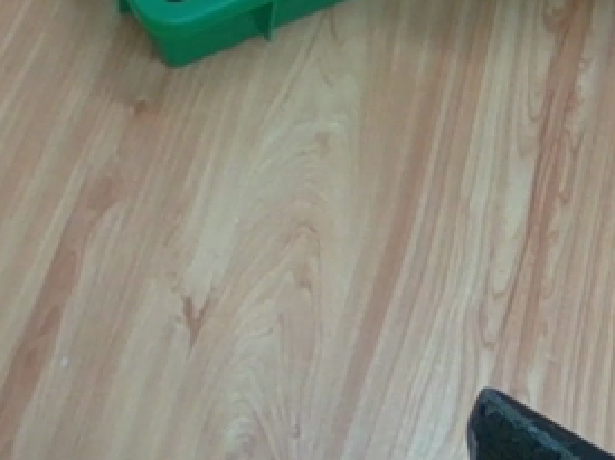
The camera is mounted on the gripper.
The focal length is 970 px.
1. Check which of pixel (327, 132) and pixel (142, 416) is farther from the camera. Answer in a sentence.
Pixel (327, 132), it's more distant.
2. what depth is pixel (602, 369) at
Measure in inches. Round it. Tell me briefly.
17 in from the camera.
3. From the camera's point of view, is pixel (5, 244) more than 8 in away?
yep
4. Can you tell how far pixel (396, 266) is from the camera? Measure in inches. Round it. Tell me briefly.
Around 18 in.
